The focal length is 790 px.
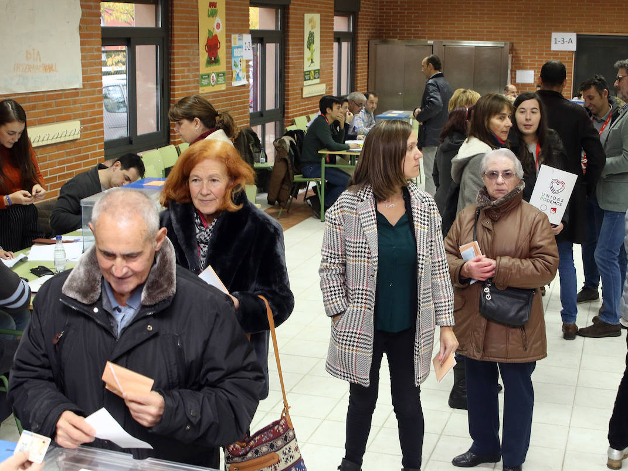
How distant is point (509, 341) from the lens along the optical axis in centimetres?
336

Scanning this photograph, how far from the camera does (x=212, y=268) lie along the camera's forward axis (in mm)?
2941

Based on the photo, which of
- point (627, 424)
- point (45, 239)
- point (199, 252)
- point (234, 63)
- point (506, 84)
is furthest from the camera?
point (506, 84)

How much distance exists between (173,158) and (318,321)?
3.12m

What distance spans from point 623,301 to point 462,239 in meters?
0.80

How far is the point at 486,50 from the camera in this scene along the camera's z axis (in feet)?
47.2

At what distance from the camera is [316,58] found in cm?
1251

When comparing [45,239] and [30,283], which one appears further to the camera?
[45,239]

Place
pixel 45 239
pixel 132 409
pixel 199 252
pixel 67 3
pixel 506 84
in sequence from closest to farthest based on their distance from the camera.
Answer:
pixel 132 409, pixel 199 252, pixel 45 239, pixel 67 3, pixel 506 84

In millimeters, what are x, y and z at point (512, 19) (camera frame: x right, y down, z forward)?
(3718, -4048, 14700)

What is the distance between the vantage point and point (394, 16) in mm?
15450

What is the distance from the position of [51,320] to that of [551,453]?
8.97 feet

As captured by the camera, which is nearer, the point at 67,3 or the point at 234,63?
the point at 67,3

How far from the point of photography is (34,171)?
5.44 m

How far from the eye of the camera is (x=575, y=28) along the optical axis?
14.3 m

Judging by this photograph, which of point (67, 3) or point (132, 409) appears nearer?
point (132, 409)

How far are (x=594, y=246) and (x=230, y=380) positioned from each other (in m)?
4.59

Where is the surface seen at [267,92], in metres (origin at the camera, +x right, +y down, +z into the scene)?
(-0.67, -2.04, 11.34)

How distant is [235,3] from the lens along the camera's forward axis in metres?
9.75

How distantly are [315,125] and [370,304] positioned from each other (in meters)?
6.13

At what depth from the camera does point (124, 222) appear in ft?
6.68

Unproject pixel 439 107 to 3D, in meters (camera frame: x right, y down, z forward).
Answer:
(1.46, -1.49, 9.20)

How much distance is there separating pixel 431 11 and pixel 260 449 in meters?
13.7
